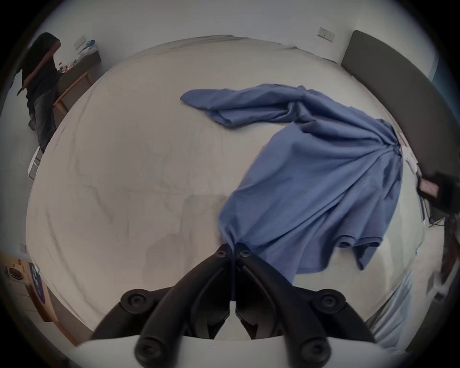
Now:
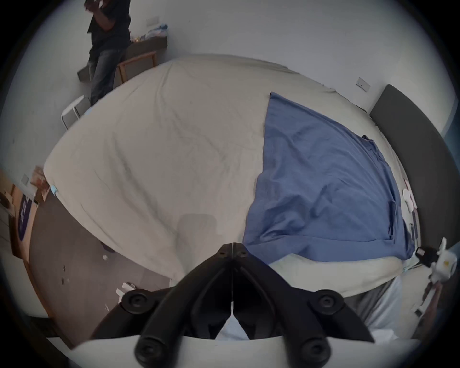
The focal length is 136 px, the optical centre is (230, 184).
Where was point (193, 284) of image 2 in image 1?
on the gripper
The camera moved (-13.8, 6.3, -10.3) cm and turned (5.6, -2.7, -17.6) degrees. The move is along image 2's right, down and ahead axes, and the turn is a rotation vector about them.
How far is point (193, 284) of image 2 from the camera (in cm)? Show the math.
Match in image 1: it moves with the camera, so can't triangulate
Depth: about 5.5 cm
